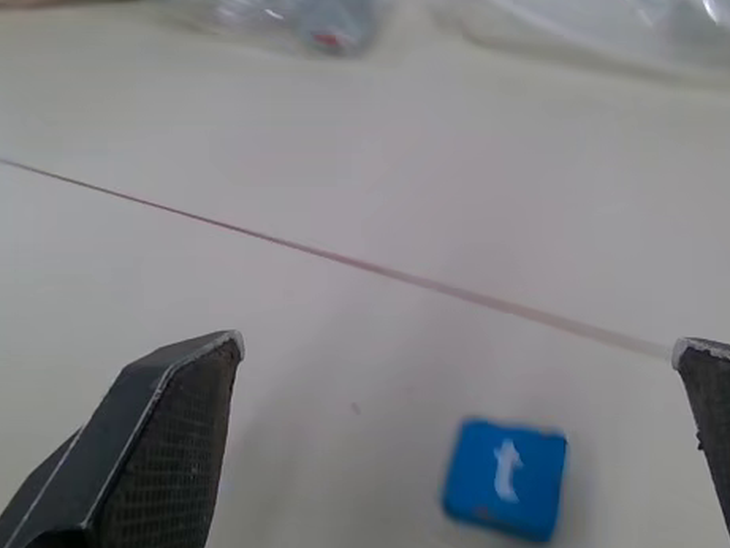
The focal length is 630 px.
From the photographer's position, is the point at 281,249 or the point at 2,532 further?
the point at 281,249

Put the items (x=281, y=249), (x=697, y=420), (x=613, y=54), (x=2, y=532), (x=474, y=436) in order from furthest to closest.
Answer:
(x=613, y=54) → (x=281, y=249) → (x=474, y=436) → (x=697, y=420) → (x=2, y=532)

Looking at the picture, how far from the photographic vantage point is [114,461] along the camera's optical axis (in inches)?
2.43

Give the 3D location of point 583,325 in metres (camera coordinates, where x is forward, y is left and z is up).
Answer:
(0.215, -0.075, -0.018)

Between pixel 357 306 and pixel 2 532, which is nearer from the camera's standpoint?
pixel 2 532

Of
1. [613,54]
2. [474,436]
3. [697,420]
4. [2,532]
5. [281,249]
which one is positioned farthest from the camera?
[613,54]

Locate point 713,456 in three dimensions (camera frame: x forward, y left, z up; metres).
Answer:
(0.091, -0.051, -0.027)

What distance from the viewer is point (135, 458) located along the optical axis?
2.50 inches

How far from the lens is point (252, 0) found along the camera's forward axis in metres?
0.41

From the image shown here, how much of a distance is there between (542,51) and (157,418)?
0.36 metres

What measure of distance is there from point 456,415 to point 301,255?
9.5 cm

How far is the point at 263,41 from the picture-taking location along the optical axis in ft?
1.37

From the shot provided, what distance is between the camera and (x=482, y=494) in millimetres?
153

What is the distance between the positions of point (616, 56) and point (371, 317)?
24.0 centimetres

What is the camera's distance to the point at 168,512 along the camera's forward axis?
0.225 feet

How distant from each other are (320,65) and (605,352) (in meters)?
0.26

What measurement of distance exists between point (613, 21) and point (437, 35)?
0.365ft

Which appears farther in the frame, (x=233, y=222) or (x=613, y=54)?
(x=613, y=54)

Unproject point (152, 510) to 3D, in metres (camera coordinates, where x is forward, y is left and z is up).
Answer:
(0.065, 0.023, -0.025)

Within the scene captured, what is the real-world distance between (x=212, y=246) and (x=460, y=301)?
3.98 inches

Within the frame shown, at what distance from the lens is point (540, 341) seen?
210mm

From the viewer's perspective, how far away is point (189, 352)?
8.3 cm

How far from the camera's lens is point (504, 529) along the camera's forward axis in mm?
151
